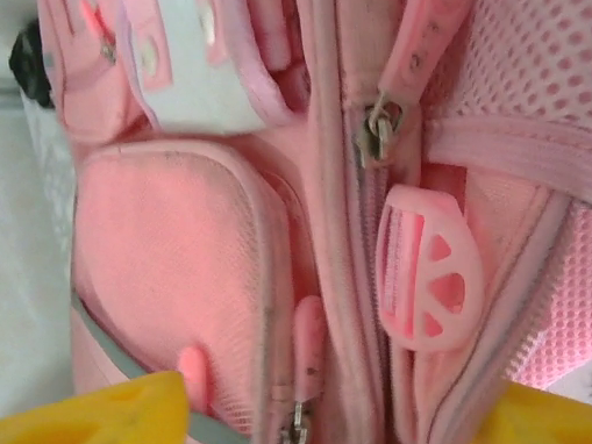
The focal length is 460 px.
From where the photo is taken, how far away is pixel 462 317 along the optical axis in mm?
66

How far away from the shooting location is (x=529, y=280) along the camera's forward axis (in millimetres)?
61

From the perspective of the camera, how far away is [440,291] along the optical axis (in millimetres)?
70

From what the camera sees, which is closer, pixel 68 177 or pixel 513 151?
pixel 513 151

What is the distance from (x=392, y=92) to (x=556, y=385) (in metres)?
0.149

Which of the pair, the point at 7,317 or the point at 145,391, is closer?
the point at 145,391

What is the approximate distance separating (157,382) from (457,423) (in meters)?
0.053

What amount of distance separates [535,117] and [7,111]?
2.421 feet

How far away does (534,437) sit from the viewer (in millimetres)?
64

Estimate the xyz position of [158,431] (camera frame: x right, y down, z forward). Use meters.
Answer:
(-0.024, 0.037, 0.081)

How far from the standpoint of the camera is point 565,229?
0.059 m

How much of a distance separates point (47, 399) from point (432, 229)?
701 millimetres

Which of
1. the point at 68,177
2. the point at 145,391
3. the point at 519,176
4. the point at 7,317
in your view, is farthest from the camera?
the point at 7,317

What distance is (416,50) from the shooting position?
0.071 meters

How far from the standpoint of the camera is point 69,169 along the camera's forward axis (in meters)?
0.510

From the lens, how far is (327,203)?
0.268ft

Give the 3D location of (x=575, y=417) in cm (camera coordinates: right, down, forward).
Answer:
(4.4, 3.1, 6.9)

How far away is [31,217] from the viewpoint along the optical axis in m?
0.648

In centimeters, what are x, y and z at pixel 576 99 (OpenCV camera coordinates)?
(3.7, -1.6, 5.8)

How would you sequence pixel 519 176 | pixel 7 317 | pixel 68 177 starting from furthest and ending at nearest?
pixel 7 317
pixel 68 177
pixel 519 176

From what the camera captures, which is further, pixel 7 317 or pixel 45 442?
pixel 7 317

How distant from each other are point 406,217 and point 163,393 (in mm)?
53
